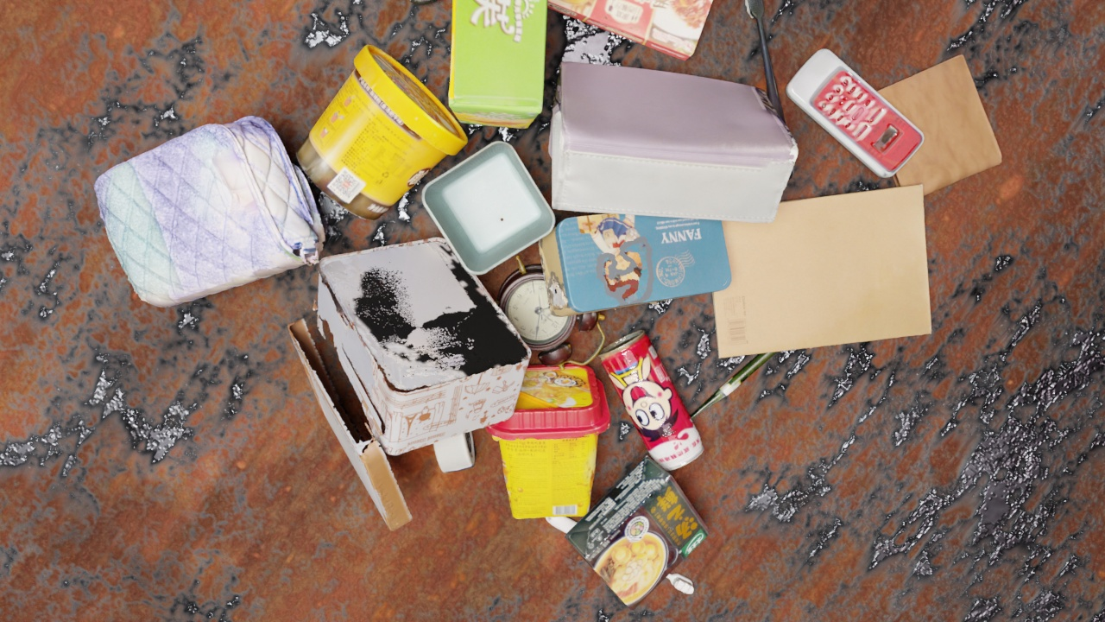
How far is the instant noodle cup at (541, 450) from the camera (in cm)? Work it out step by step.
Edge pixels: (546, 366), (546, 518)
True size across the line of sight ≈ 14.8 cm
Size in pixels = 518 − 366 = 152 px
Focal length ≈ 790 px
Distance = focal length × true size ÷ size in pixels = 790 × 14.8 ÷ 152 = 76.9 cm
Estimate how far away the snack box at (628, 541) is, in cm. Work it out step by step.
Edge pixels: (594, 571), (680, 488)
True size across the line of sight ≈ 11.8 cm
Size in pixels = √((680 − 594)² + (571 − 488)²) = 120 px
Distance = focal length × true size ÷ size in pixels = 790 × 11.8 ÷ 120 = 77.7 cm
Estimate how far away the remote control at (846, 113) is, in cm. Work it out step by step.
Edge pixels: (801, 66), (907, 161)
True size across the line of sight ≈ 13.6 cm
Size in pixels = √((907 − 801)² + (161 − 66)²) = 142 px
Distance = focal length × true size ÷ size in pixels = 790 × 13.6 ÷ 142 = 75.7 cm
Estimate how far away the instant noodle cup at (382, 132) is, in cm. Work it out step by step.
Edge pixels: (320, 190), (425, 85)
True size across the line of sight ≈ 13.2 cm
Size in pixels = √((425 − 320)² + (190 − 85)²) = 148 px
Distance = focal length × true size ÷ size in pixels = 790 × 13.2 ÷ 148 = 70.5 cm
